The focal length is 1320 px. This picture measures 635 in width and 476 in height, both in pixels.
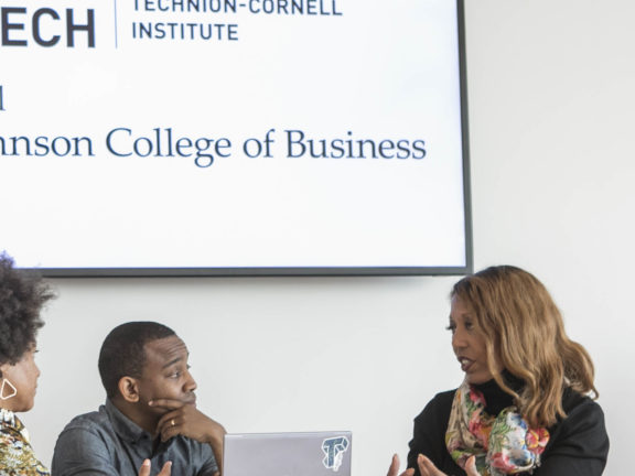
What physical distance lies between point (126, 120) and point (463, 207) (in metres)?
0.96

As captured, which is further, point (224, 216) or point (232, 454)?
point (224, 216)

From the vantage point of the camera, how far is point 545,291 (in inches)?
117

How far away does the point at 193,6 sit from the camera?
362 cm

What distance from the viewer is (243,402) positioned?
3.56 metres

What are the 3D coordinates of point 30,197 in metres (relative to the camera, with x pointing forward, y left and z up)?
(3.43, 0.75, 0.11)

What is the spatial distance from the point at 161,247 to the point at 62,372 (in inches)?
16.8

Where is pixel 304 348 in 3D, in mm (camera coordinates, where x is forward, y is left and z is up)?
(3631, 35, -304)

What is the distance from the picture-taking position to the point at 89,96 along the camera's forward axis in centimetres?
351

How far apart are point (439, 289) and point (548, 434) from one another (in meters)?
0.92

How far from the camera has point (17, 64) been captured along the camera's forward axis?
137 inches

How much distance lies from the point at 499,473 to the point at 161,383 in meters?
0.78

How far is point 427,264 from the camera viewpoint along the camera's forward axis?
12.1ft

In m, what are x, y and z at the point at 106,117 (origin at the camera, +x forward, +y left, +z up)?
(3.52, 0.56, 0.32)

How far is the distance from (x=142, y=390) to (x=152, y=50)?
40.5 inches

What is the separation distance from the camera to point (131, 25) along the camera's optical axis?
3.57 meters

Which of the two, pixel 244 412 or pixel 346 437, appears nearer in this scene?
pixel 346 437

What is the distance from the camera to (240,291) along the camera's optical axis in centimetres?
361

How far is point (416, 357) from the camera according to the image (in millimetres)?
3717

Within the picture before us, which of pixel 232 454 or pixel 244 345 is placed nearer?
pixel 232 454

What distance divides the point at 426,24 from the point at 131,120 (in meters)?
0.87
